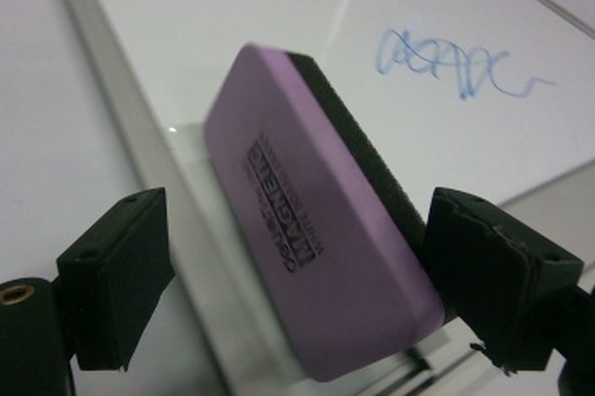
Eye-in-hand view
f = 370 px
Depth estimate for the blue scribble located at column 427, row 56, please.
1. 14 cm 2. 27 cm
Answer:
2
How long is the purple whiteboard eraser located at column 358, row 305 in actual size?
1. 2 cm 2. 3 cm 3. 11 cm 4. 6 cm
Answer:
3
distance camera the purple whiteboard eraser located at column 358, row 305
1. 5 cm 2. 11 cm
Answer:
2
